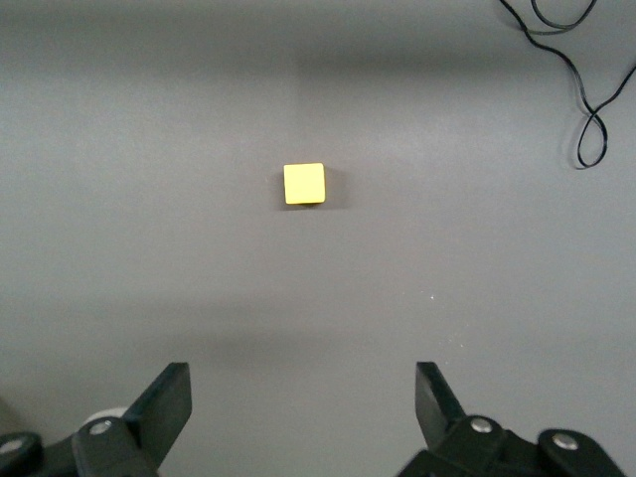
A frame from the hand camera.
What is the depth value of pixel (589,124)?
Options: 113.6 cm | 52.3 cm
52.3 cm

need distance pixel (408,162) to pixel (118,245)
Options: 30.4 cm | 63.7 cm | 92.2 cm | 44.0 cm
44.0 cm

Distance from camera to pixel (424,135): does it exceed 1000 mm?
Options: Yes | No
No

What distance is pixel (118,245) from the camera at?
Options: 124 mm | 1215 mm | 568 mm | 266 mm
568 mm

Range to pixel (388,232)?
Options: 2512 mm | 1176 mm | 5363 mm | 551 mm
551 mm

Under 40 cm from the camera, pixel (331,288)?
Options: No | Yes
No

